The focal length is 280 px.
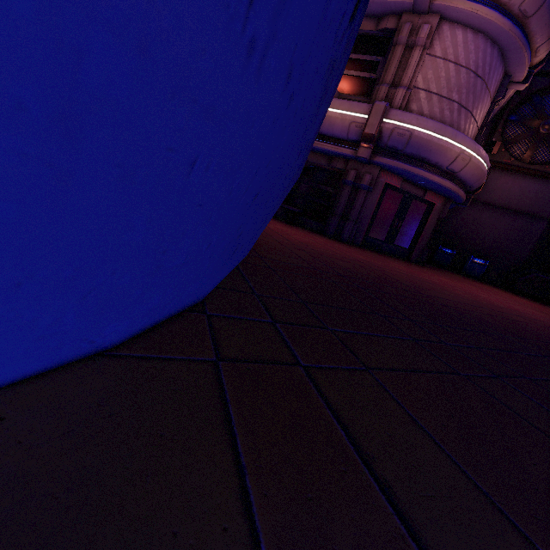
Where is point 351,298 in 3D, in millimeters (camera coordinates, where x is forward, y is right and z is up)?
(2992, 837, -257)

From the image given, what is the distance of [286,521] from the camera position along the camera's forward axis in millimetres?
700

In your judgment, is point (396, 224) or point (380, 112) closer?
point (380, 112)

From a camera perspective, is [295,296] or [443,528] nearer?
[443,528]

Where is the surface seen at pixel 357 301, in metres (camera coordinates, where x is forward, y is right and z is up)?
(2.96, 0.88, -0.28)

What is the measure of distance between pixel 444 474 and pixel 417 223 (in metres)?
12.3

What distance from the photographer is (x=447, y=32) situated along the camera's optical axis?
888cm

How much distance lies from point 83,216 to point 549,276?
19460mm

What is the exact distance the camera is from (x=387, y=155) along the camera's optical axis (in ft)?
31.1

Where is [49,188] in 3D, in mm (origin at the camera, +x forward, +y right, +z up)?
(505, -415, 159)

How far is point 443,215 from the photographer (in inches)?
459

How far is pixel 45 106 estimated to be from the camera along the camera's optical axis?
1.40 ft

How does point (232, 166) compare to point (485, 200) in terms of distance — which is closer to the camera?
point (232, 166)

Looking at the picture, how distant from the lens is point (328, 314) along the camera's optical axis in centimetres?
228

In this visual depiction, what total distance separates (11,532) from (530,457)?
1.89 m

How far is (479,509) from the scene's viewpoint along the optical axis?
92cm

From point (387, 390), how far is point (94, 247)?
57.0 inches

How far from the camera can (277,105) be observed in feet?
2.88

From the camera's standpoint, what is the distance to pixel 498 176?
1507 centimetres

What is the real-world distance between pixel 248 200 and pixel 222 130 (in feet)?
1.49

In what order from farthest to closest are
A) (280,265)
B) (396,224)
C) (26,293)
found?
1. (396,224)
2. (280,265)
3. (26,293)

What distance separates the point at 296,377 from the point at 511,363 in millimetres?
2472

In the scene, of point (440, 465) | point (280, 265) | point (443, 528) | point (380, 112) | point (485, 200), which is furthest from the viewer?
point (485, 200)
